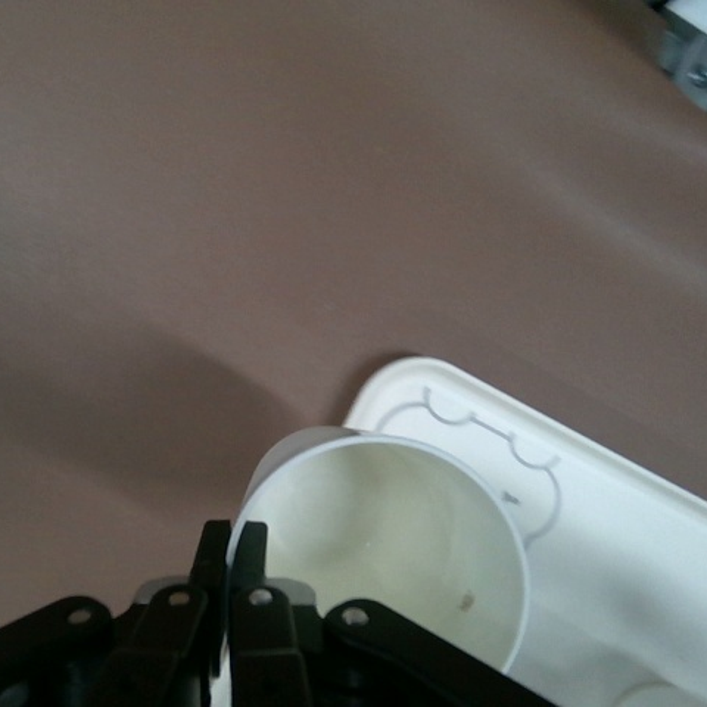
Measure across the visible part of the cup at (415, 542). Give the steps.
Physical span ~ 8.0 cm
Edges: (248, 490), (528, 577)
Apparent span = sqrt((528 - 248)**2 + (577 - 490)**2) = 293 px
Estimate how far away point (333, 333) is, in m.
0.279
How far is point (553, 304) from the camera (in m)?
0.288
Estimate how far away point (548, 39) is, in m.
0.288
